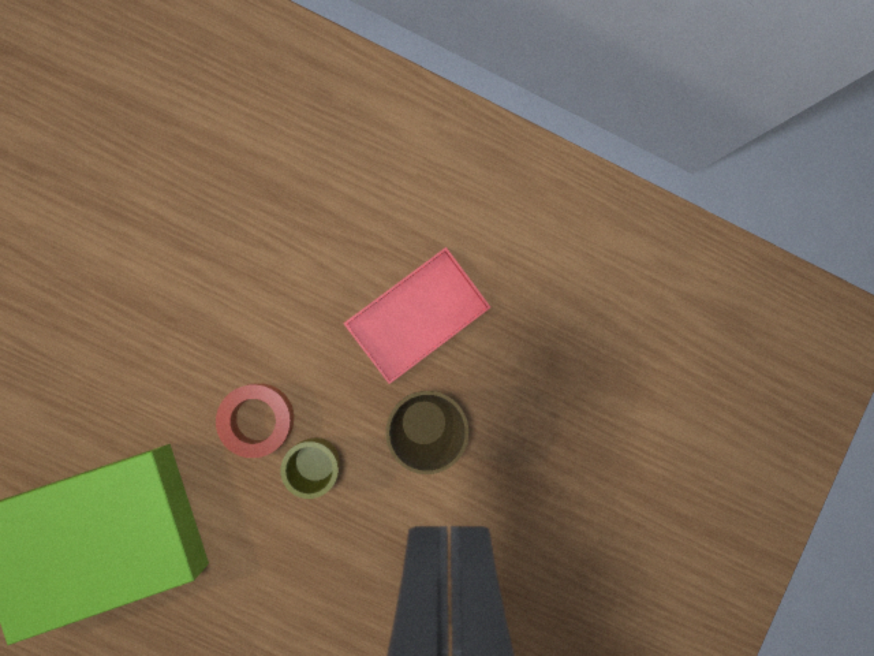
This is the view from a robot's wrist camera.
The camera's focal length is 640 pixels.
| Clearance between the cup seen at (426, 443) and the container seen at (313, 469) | 0.04 m |
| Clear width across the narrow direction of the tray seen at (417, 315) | 0.05 m |
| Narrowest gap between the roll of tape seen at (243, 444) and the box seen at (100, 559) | 0.04 m |
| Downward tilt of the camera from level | 86 deg |
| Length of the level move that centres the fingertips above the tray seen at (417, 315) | 0.06 m |
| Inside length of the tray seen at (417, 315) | 0.09 m |
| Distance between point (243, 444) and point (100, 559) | 0.12 m |
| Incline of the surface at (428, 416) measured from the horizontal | 0 deg |
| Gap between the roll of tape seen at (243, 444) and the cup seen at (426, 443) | 0.07 m |
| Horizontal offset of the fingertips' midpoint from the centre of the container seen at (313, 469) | 0.08 m |
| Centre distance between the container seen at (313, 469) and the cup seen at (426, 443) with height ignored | 0.08 m |
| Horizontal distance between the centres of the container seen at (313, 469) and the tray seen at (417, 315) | 0.13 m |
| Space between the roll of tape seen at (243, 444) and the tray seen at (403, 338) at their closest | 0.07 m |
